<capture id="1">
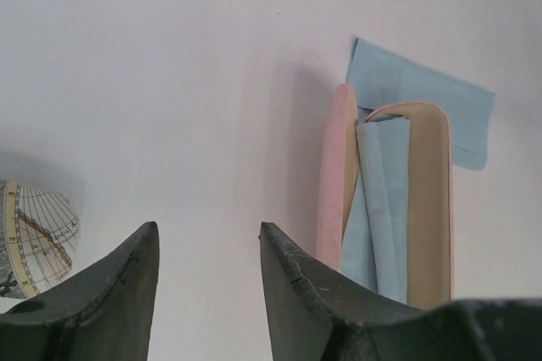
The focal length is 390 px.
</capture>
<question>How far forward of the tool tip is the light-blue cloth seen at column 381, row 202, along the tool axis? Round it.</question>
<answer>3 in.</answer>
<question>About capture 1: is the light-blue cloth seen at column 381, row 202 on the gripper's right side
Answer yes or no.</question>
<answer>Yes.</answer>
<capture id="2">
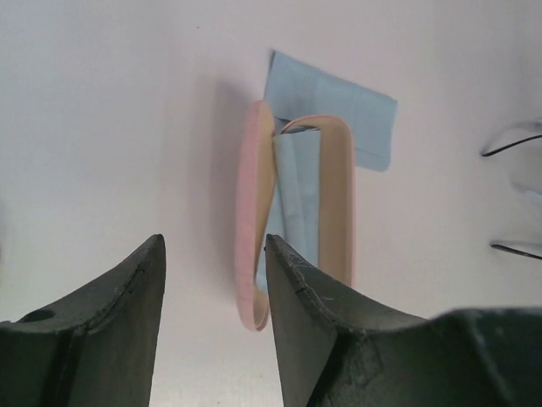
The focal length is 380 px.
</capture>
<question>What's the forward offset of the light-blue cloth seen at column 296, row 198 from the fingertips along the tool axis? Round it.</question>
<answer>4 in.</answer>
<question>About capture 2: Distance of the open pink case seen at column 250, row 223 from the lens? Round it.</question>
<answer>9 in.</answer>
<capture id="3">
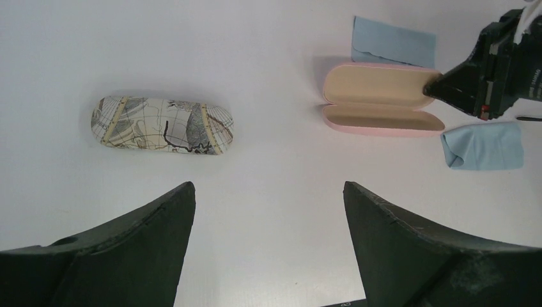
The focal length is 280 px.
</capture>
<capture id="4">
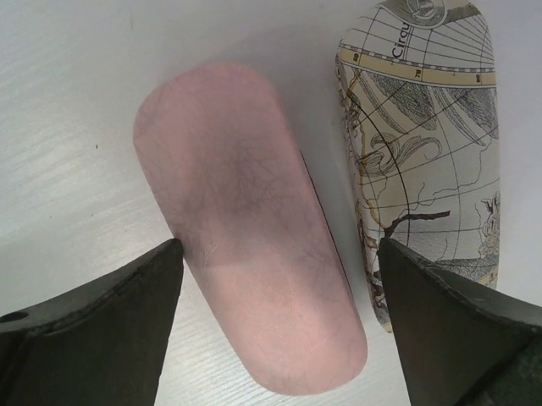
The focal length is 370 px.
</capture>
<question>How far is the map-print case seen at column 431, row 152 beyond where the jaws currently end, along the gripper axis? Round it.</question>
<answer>1 in.</answer>
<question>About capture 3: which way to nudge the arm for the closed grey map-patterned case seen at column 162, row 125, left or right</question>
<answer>Left.</answer>
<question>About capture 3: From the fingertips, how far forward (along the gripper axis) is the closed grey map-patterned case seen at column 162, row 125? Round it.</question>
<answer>6 in.</answer>
